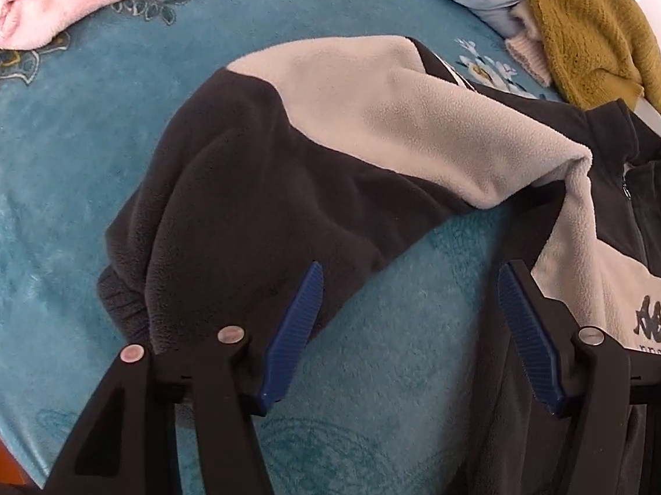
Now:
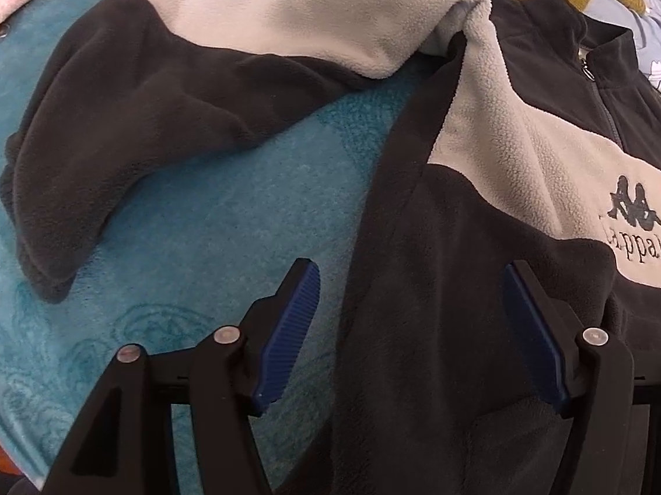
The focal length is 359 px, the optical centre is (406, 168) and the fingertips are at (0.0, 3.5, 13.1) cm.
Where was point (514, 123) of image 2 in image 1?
[594, 273]
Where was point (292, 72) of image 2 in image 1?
[416, 199]
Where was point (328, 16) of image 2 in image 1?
[445, 137]
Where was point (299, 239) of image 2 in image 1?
[421, 360]
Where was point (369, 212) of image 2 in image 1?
[477, 339]
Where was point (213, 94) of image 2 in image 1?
[337, 207]
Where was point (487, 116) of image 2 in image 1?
[575, 265]
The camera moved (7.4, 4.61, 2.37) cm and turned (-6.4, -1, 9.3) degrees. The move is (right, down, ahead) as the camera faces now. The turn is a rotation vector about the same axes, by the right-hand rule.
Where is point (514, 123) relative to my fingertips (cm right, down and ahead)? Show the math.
Match in image 1: (594, 273)
Lens distortion: too large to triangulate
Depth ≈ 17.5 cm
Right of the camera ≈ 5.5 cm
Down from the camera ≈ -2.3 cm
Offset = (right, down, depth) - fingertips = (5.5, -2.3, 17.5) - (0.0, 3.5, 13.1) = (5.5, -5.8, 4.4) cm
Is that point where the fingertips would close? no
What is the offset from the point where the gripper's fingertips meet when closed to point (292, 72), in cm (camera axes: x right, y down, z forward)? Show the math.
Match in image 1: (416, 199)
Lens distortion: small
Without the rotation = (416, 199) rotated by (6.4, 1, -9.3) degrees = (424, 156)
Shift in x = 424 - 292 = 132 px
Pixels from centre = 424 - 406 = 18 px
Depth = (focal length · move right - pixels from centre · move ahead) / shift = (359 · 7.4 - 18 · 2.37) / 132 = (2656.6 - 42.66) / 132 = 2613.94 / 132 = 19.8 cm
Right of the camera ≈ -6.7 cm
Down from the camera ≈ -5.6 cm
Offset = (right, down, depth) - fingertips = (-6.7, -5.6, 19.8) - (0.0, 3.5, 13.1) = (-6.7, -9.1, 6.7) cm
Is that point where the fingertips would close? no
